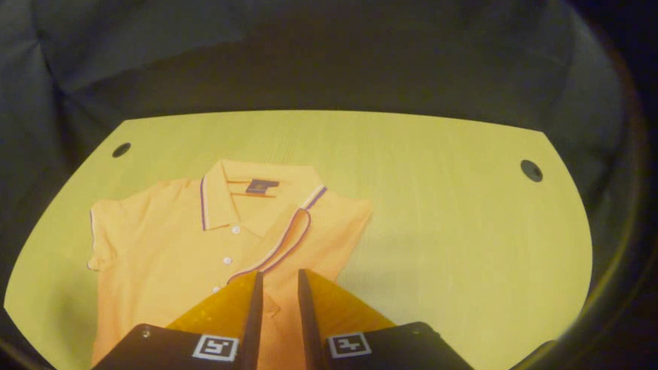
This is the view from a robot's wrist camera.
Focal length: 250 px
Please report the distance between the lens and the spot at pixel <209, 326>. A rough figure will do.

The camera is 7 cm from the spot at pixel <209, 326>.

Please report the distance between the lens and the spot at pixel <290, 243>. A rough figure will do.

The camera is 24 cm from the spot at pixel <290, 243>.

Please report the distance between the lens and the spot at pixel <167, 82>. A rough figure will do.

The camera is 41 cm from the spot at pixel <167, 82>.

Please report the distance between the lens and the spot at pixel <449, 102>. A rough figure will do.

The camera is 42 cm from the spot at pixel <449, 102>.

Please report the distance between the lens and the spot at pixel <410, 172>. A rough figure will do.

The camera is 34 cm from the spot at pixel <410, 172>.

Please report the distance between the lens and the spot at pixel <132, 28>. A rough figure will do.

The camera is 27 cm from the spot at pixel <132, 28>.

